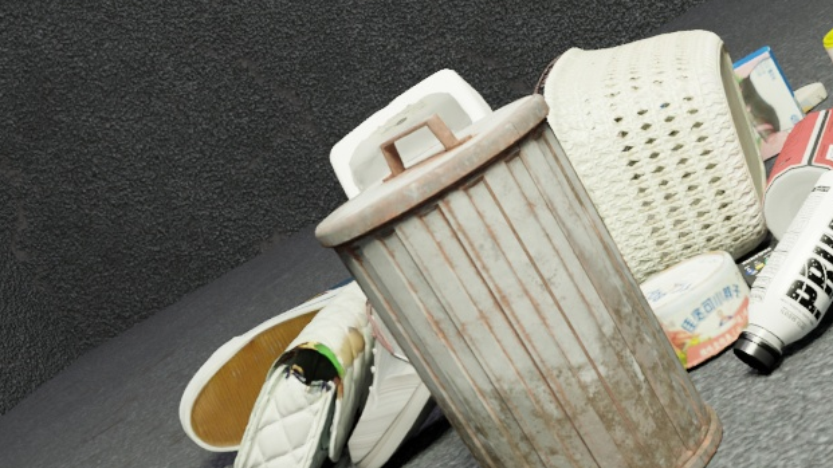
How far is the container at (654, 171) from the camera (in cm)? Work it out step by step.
Edges: (580, 48), (639, 282)
Actual span ≈ 18.1 cm
Span in pixels = √((639 − 580)² + (282 − 48)²) = 241 px
Focal length ≈ 1230 px
Distance from the camera = focal length × actual span ÷ span in pixels = 1230 × 18.1 ÷ 241 = 92.4 cm
